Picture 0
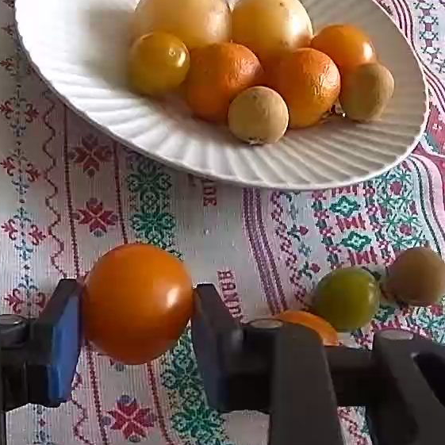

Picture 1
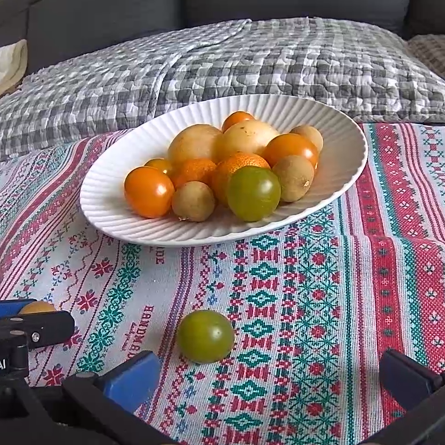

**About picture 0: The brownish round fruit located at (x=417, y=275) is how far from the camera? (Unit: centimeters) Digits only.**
23.1

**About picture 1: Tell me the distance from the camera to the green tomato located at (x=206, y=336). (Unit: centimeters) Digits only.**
15.6

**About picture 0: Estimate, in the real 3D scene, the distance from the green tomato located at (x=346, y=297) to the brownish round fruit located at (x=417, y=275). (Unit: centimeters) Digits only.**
4.2

